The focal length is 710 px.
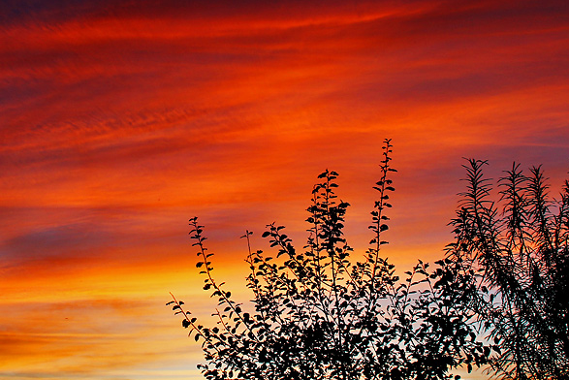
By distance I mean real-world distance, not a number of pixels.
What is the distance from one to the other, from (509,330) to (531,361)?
63cm

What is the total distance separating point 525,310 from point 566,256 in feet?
3.89

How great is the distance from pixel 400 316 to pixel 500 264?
247cm

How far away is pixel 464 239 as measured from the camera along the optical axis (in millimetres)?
12358

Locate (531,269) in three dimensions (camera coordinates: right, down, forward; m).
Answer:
(4.33, 1.40, 12.14)

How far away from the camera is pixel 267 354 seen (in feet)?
36.8

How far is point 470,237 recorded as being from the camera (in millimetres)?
12375

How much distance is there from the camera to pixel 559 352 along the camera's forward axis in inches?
463

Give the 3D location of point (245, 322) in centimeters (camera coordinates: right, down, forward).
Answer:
(-63, 217, 1166)

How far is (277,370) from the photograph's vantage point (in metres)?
11.1

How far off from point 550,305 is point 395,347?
9.72ft

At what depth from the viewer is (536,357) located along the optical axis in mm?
11825

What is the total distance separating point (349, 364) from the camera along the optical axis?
1088 cm

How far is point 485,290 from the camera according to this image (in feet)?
39.3

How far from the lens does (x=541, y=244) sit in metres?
12.3

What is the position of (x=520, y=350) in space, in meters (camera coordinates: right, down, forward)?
(4.02, 2.74, 11.82)

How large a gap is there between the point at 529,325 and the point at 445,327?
2.19 m

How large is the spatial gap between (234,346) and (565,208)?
20.7 feet
